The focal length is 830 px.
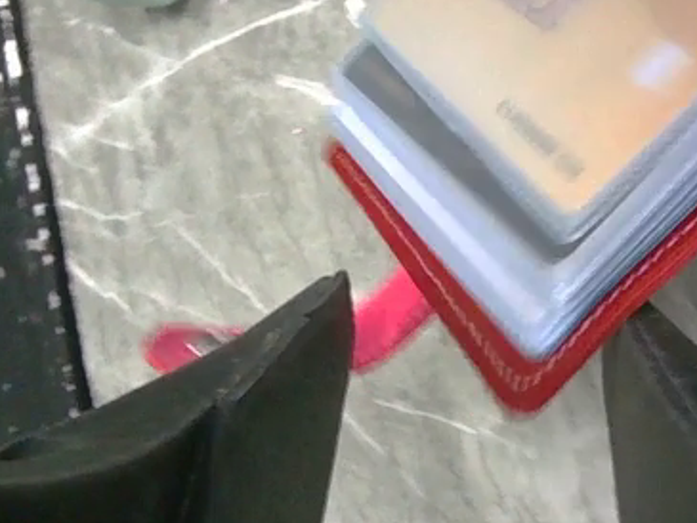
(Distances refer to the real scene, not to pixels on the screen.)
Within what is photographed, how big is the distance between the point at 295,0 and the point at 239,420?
0.164 m

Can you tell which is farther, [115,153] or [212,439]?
[115,153]

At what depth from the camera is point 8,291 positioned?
0.325 meters

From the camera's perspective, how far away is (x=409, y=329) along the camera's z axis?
18.8 centimetres

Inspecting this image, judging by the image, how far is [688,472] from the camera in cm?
7.1

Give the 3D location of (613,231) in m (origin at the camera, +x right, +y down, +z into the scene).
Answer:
(0.038, -0.004, 0.116)

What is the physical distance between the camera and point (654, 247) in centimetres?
11.8

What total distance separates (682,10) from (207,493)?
9.8 cm

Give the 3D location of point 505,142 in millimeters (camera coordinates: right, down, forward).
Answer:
(26, -20, 136)

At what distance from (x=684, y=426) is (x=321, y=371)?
60 mm

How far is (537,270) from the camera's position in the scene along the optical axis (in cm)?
12.3

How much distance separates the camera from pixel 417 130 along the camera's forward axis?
155 mm

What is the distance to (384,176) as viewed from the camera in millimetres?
156

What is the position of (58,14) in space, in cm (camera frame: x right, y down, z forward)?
(-9.3, -8.2, 28.7)

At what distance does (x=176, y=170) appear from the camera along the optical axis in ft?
0.875

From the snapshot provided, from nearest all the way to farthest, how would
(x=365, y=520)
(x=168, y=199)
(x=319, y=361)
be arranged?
(x=319, y=361), (x=365, y=520), (x=168, y=199)

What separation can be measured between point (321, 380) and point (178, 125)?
0.513 ft

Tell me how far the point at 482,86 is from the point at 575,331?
0.163 feet

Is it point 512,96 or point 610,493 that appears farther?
point 610,493

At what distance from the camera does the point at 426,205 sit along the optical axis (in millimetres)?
145

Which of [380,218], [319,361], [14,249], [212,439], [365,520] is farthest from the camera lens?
[14,249]

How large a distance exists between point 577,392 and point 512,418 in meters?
0.020

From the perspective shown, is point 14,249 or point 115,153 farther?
point 14,249
